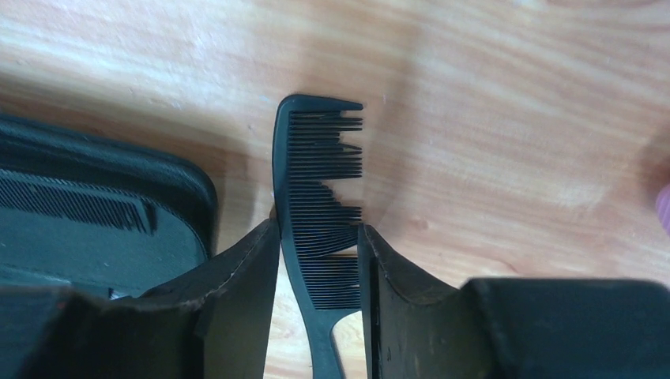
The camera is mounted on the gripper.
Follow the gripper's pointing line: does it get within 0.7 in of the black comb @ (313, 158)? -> no
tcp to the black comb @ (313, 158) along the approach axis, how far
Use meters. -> The fingertips would draw even with the black comb @ (313, 158) after a forward move of 0.010 m.
